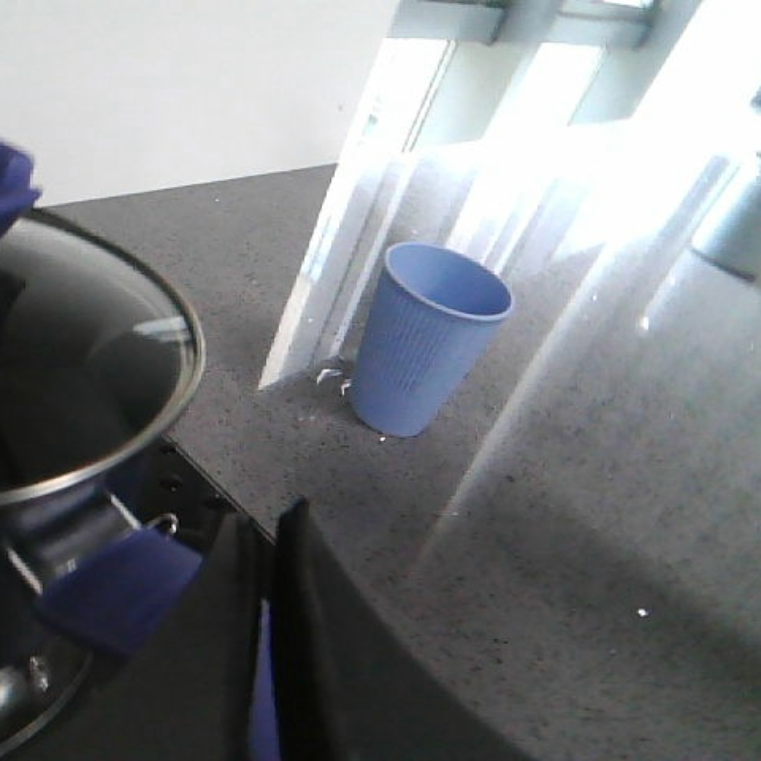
How long is the light blue ribbed cup at 438,309 please?
[A] 4.7 inches
[B] 8.2 inches
Answer: A
the light blue ribbed cup at 438,309 broader than 2 inches
[A] Yes
[B] No
Answer: A
